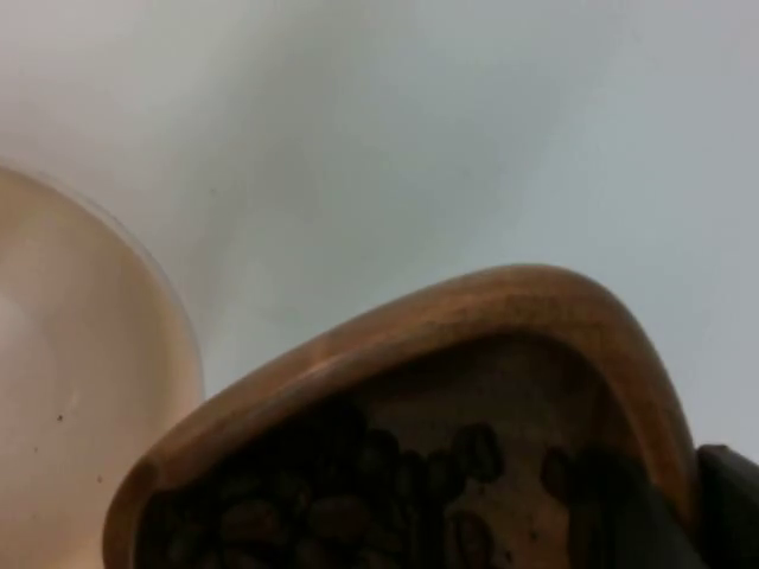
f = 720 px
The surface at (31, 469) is 0.0cm above the work surface.
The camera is 32.0cm above the work surface.
